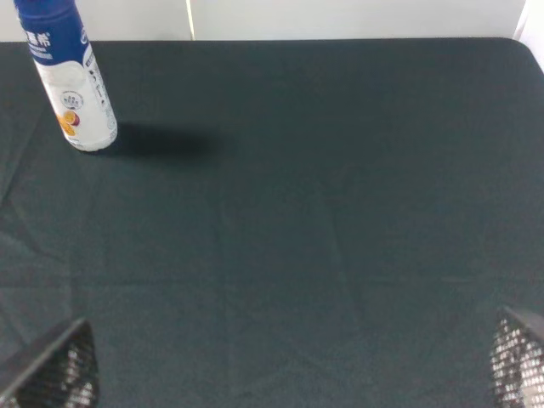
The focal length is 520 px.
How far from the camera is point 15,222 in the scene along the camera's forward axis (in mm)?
456

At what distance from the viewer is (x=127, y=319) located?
396 mm

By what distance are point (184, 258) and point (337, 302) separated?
132mm

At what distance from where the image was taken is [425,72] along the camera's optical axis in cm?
61.2

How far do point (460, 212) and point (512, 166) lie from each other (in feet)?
0.288

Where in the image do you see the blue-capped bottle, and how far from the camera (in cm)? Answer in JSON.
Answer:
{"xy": [67, 81], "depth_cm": 44.6}

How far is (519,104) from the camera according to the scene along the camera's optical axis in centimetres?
57.5

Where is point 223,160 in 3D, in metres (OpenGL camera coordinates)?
(-0.049, 0.044, -0.510)

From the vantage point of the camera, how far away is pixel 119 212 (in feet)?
1.522

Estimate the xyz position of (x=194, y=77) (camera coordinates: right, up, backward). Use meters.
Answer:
(-0.091, 0.146, -0.598)

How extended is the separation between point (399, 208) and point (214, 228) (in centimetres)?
16.8

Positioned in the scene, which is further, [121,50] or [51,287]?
[121,50]

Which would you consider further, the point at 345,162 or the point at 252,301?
the point at 345,162

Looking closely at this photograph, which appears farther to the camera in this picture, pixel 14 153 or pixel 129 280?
pixel 14 153

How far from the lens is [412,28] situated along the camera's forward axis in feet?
2.163

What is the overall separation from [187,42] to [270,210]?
291mm

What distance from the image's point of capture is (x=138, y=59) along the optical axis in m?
0.619

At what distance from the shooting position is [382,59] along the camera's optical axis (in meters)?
0.628
